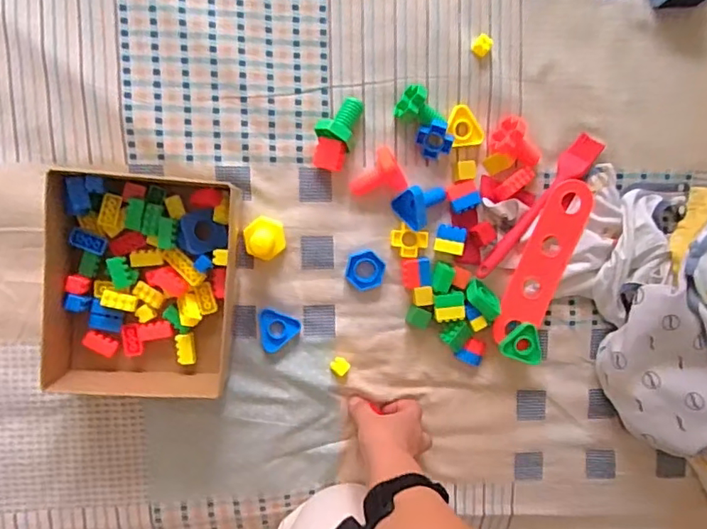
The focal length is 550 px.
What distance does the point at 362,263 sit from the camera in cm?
60.9

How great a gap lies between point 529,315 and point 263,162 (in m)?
0.342

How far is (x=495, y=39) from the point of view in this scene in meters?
0.601

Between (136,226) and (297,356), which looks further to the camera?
(297,356)

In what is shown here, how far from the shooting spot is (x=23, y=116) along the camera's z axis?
56.8cm

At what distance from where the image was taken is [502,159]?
2.006 feet

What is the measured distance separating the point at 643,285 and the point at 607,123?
18.8 centimetres

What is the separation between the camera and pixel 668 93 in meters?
0.628

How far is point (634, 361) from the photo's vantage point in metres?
0.589

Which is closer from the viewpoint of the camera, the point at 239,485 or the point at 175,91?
the point at 175,91

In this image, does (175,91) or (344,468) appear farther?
(344,468)

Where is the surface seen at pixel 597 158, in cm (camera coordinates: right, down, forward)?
(28.0, -12.1, 62.5)

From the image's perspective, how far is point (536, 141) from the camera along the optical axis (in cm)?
61.6

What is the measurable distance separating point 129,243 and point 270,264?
145 millimetres

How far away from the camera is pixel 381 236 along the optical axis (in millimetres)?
614

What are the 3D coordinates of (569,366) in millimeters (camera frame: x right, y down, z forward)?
(256, 121, 646)

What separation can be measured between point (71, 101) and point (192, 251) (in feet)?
0.648

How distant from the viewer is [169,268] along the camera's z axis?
0.573 metres

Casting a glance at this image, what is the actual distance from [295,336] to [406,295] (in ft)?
0.440

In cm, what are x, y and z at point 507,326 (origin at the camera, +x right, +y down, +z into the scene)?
(17.6, 7.1, 62.4)

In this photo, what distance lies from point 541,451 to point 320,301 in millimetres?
324
